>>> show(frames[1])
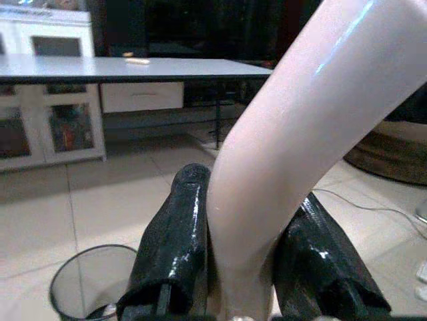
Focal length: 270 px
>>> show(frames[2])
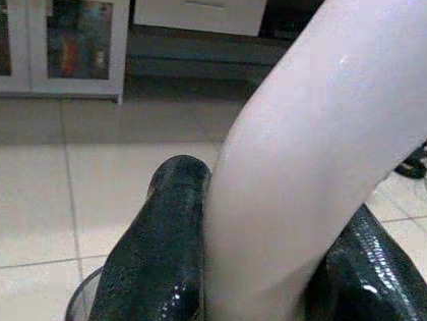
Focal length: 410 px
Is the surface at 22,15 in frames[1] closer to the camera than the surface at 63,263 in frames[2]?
nope
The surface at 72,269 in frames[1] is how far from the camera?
719 millimeters
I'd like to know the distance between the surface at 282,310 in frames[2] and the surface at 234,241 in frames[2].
15 millimeters
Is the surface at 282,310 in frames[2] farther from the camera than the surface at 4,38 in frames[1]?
nope
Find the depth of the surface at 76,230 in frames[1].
1083 millimeters
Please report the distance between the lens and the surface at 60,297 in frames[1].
663 millimeters
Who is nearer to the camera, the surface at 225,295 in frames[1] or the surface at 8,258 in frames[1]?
the surface at 225,295 in frames[1]
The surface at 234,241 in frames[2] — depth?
64 millimeters
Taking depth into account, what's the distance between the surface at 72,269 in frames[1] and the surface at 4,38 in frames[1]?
1133 millimeters
